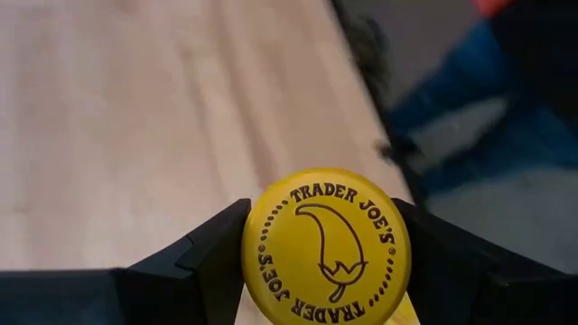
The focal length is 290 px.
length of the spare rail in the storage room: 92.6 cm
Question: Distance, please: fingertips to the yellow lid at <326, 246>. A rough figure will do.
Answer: 30 mm

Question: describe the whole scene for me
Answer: A black gripper at the bottom of the frame is holding a round yellow item up close to the camera. Behind it is a blurry light wooden surface, with its edge running diagonally down the right side. Past that edge there's a grey area with some out-of-focus blue and black shapes and a bit of red at the top.

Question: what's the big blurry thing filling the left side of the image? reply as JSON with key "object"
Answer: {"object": "light wooden tabletop"}

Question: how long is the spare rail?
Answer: 92.6 cm

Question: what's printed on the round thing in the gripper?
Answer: Trader Joe's text around a pepper-like drawing

